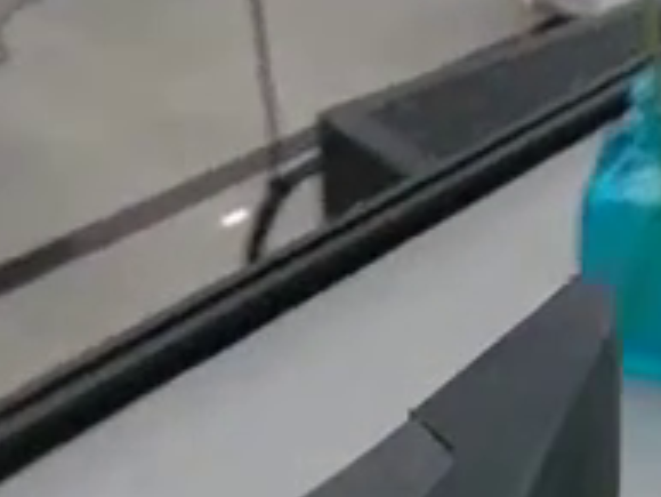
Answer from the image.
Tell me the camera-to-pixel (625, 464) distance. 0.4 m
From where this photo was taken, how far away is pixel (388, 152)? 1.1 m
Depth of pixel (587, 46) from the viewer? 1.3 m
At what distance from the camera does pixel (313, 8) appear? 2.8 m
